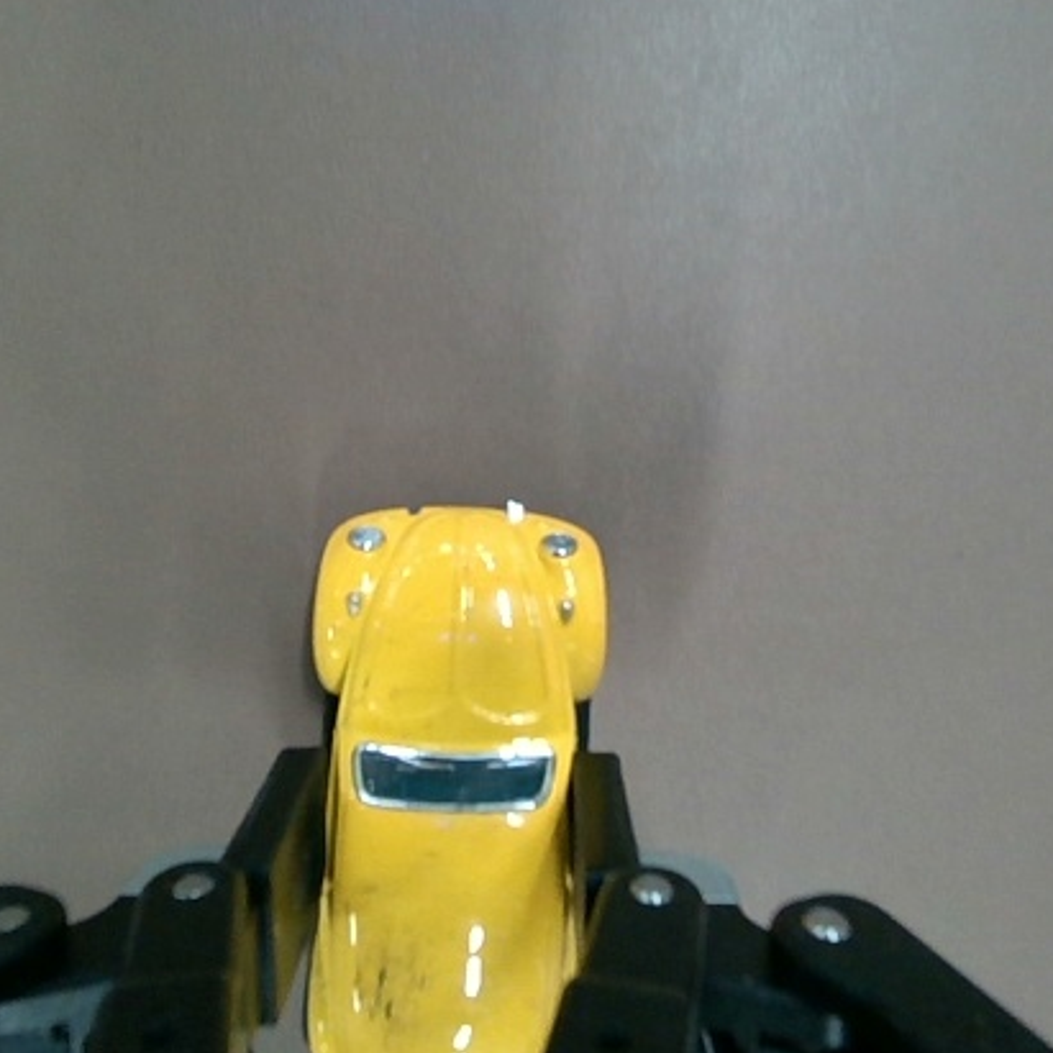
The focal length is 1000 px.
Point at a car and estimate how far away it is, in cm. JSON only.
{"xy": [454, 780], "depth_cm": 14.2}
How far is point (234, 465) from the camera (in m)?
0.175
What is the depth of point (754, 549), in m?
0.178
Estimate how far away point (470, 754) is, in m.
0.143
